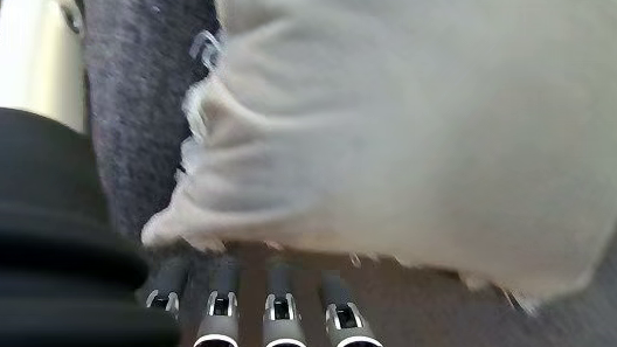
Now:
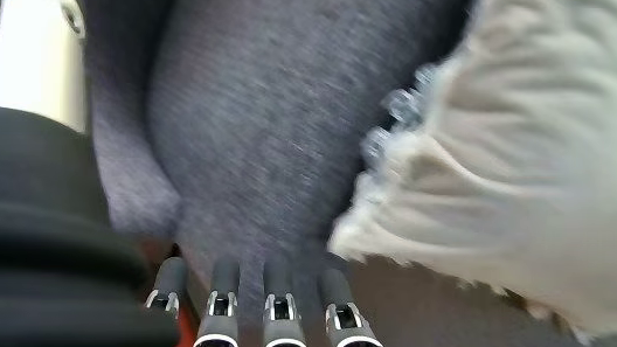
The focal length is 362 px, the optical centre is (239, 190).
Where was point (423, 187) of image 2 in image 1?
[217, 141]
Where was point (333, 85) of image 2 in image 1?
[122, 38]
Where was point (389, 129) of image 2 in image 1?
[202, 82]
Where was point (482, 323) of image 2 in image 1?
[423, 302]
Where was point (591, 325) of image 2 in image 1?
[534, 287]
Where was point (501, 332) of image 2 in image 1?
[445, 310]
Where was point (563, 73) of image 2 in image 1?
out of view
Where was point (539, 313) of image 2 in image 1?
[476, 283]
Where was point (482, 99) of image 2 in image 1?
[249, 14]
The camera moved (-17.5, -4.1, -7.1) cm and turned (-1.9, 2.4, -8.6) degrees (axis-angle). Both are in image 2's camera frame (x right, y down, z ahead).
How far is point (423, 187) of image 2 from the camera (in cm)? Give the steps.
Same point in image 1: (217, 141)
Lens distortion: small
With the camera's turn undone = (217, 141) rotated by (1.9, -2.4, 8.6) degrees = (210, 125)
Disparity in x = 210 − 423 = -213 px
Pixels from centre = 210 − 239 = -29 px
Depth = (focal length × move right − pixels from centre × move ahead) / disparity = (362 × (-17.5) − (-29) × (-7.1)) / (-213) = (-6335 − 205.9) / (-213) = -6540.9 / (-213) = 30.7 cm
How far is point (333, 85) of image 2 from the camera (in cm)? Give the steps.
Same point in image 1: (122, 38)
Lens distortion: small
With the camera's turn undone = (122, 38) rotated by (1.9, -2.4, 8.6) degrees = (129, 4)
Disparity in x = 129 − 333 = -204 px
Pixels from centre = 129 − 239 = -110 px
Depth = (focal length × move right − pixels from centre × move ahead) / disparity = (362 × (-17.5) − (-110) × (-7.1)) / (-204) = (-6335 − 781) / (-204) = -7116 / (-204) = 34.9 cm
